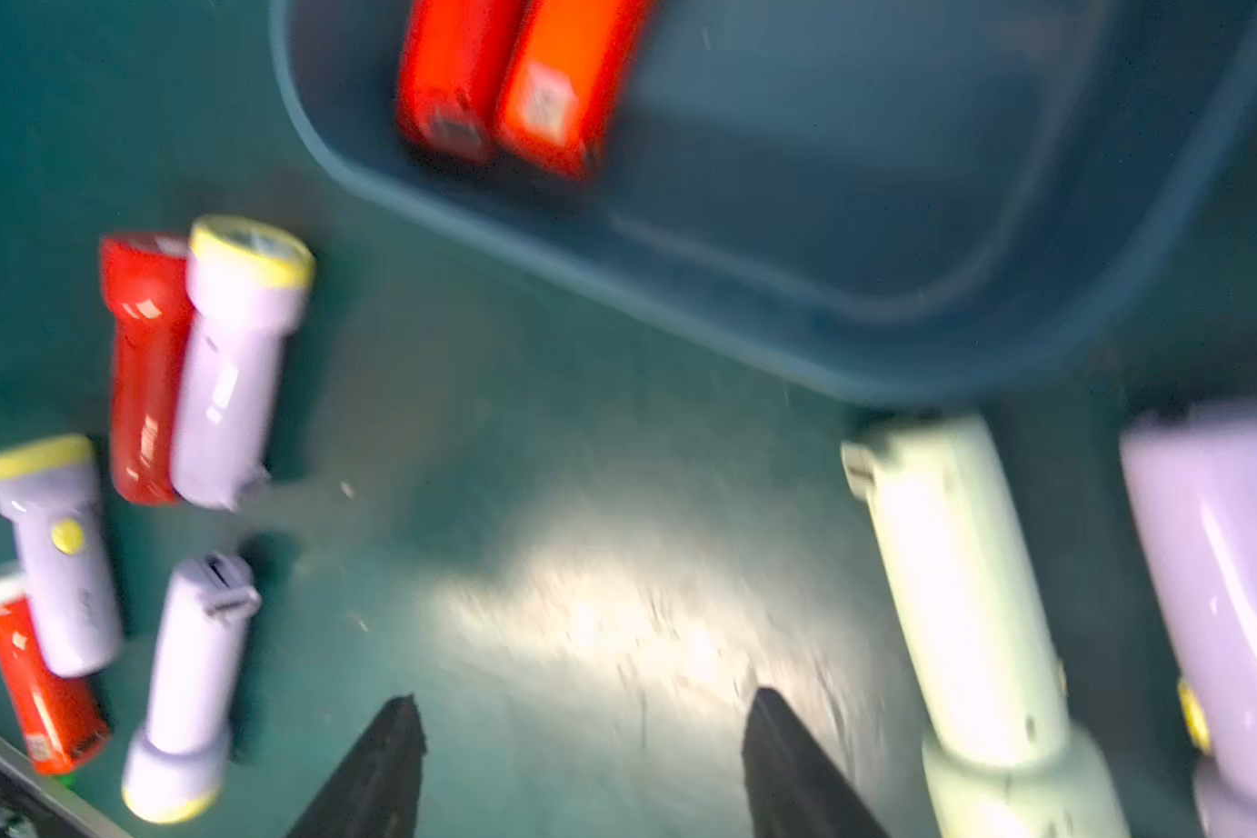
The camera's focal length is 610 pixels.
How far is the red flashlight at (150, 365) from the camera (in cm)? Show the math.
Physical span ≈ 11.9 cm
Edge pixels: (145, 233), (156, 504)
Apparent span = √((156 - 145)² + (504 - 233)²) = 271 px
Distance = focal length × physical span / apparent span = 610 × 11.9 / 271 = 26.8 cm
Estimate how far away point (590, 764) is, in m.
0.26
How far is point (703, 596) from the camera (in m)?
0.23
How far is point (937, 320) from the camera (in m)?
0.19
